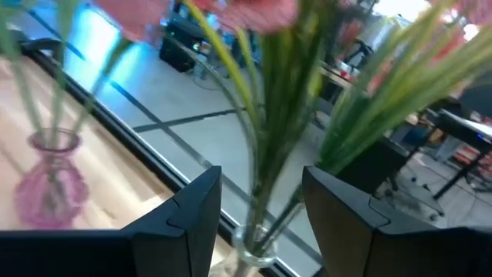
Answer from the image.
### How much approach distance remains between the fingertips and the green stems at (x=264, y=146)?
Still 3.0cm.

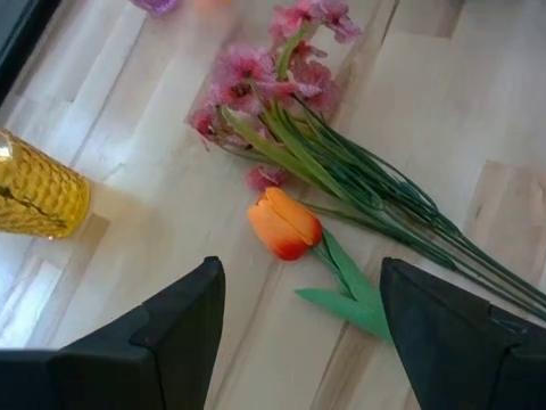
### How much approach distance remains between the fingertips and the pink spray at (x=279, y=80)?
Still 12.2cm.

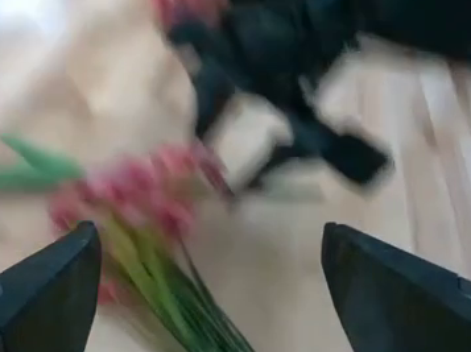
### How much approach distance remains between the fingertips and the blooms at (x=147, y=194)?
Still 14.2cm.

